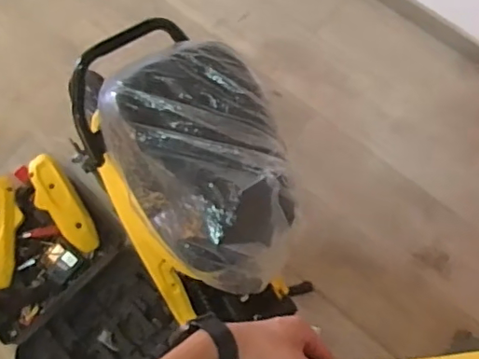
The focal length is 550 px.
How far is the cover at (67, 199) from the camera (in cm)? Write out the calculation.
Edge pixels: (32, 159), (90, 254)
Real span ~ 30.5 cm
Span in pixels = sqrt((90 - 32)**2 + (254 - 159)**2) = 111 px
Depth = focal length * real span / span in pixels = 550 * 30.5 / 111 = 151.1 cm
